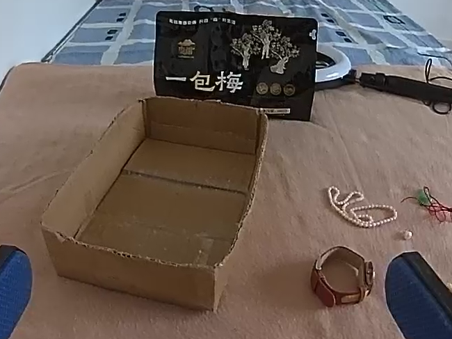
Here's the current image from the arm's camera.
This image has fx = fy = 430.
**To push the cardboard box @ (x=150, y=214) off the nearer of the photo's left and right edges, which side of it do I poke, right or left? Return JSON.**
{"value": "right"}

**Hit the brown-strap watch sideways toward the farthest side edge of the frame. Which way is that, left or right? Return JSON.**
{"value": "left"}

